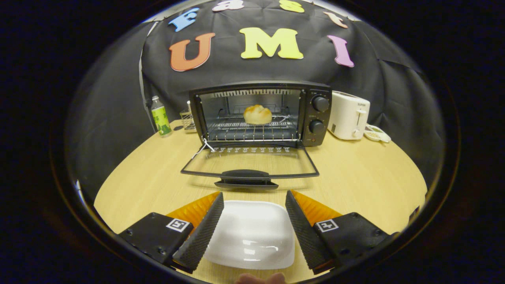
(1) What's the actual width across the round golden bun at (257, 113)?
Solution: Approximately 73 mm.
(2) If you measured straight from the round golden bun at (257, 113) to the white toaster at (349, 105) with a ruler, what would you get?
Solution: Approximately 289 mm.
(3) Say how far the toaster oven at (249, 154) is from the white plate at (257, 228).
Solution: Approximately 210 mm.
